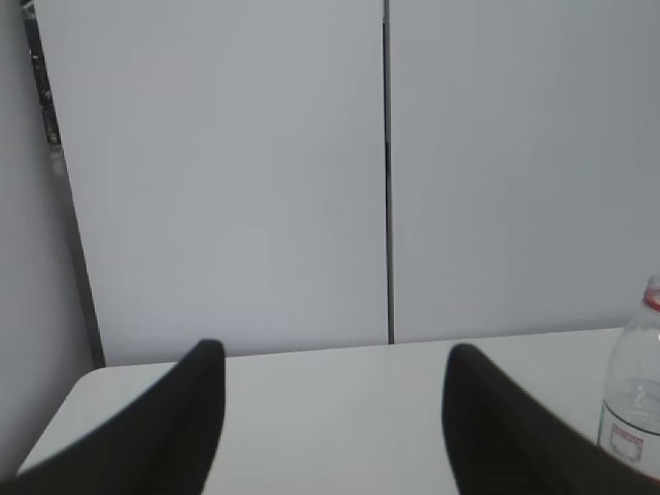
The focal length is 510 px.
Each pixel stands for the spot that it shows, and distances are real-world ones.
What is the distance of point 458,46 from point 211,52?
0.27m

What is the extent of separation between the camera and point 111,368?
64.8 centimetres

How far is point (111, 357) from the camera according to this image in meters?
0.67

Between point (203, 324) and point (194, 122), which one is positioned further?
point (203, 324)

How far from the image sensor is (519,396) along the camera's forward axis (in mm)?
94

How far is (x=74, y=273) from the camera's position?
25.73 inches

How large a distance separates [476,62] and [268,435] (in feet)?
1.49

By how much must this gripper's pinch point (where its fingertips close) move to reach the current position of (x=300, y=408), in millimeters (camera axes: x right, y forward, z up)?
(-34, 428, -156)

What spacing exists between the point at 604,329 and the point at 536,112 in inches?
11.83

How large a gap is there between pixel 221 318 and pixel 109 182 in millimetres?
213

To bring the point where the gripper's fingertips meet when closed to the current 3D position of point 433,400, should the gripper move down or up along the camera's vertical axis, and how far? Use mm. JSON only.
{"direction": "down", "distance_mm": 147}

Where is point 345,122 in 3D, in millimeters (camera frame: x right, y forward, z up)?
(19, 578, 124)

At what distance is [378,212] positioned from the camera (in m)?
0.61

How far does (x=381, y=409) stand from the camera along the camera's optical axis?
21.25 inches

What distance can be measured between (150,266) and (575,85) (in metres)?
0.54

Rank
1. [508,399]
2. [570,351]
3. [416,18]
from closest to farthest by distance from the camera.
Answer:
[508,399] < [416,18] < [570,351]

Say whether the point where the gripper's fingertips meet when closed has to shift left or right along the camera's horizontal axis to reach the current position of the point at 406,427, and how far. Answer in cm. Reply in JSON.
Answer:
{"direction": "right", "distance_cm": 7.5}

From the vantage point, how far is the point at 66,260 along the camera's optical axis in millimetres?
639

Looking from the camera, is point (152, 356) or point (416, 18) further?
point (152, 356)

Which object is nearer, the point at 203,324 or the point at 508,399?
the point at 508,399

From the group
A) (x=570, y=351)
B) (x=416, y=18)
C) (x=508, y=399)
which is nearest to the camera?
(x=508, y=399)

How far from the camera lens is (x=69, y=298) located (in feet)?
2.11

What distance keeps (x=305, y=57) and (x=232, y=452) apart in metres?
0.41

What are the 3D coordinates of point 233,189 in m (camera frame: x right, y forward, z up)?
(-0.113, 0.599, 0.049)

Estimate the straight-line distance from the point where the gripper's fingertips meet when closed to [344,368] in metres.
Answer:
0.51

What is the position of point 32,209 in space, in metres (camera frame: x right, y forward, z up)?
(-0.333, 0.574, 0.024)

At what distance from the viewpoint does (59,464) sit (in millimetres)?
70
